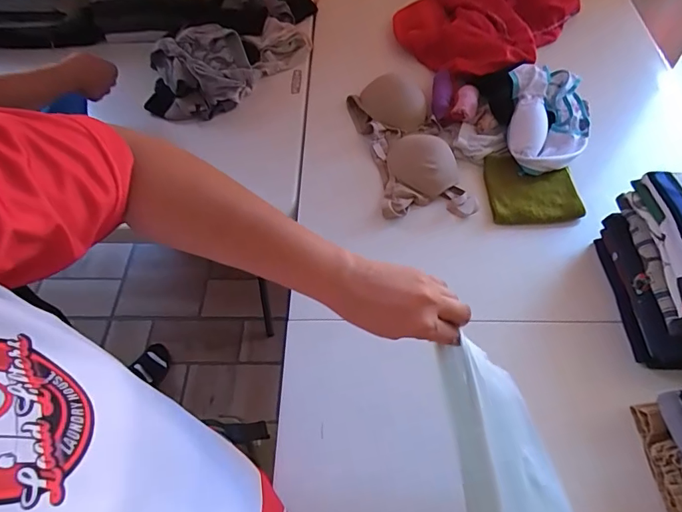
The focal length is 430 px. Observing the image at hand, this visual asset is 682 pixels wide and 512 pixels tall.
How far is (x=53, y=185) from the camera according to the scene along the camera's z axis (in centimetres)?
26.9

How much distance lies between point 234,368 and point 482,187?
3.072 feet

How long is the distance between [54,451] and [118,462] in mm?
33

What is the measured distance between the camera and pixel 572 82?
79.3 cm

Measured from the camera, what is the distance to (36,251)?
0.895ft

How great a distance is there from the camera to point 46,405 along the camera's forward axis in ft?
0.669

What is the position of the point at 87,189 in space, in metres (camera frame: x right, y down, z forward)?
(-0.170, -0.044, 0.290)

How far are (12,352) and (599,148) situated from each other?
3.847 ft

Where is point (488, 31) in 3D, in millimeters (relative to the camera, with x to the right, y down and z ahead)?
(293, -445, 860)

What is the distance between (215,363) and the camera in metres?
1.354

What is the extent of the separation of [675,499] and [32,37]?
1.409 meters

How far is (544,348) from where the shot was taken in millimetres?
627

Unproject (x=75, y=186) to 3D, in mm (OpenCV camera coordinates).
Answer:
(-173, -45, 283)

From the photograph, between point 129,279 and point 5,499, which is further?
point 129,279

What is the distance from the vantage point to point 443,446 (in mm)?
553

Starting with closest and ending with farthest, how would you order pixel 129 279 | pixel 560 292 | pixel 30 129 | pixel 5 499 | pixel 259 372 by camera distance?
pixel 5 499 < pixel 30 129 < pixel 560 292 < pixel 259 372 < pixel 129 279

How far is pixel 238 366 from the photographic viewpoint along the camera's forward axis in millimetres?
1347

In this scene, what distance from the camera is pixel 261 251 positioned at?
36.4cm

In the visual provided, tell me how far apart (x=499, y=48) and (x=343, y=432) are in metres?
0.764

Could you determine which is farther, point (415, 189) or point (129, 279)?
point (129, 279)

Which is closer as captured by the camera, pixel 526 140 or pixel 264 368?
pixel 526 140

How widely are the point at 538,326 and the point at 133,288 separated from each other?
1.307 metres

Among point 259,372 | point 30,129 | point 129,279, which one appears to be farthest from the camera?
point 129,279
